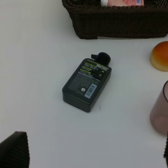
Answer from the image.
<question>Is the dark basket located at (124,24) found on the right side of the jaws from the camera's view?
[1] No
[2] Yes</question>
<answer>2</answer>
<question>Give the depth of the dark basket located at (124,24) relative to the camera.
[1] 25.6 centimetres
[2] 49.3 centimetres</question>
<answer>2</answer>
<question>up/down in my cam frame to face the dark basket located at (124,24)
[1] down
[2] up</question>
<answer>2</answer>
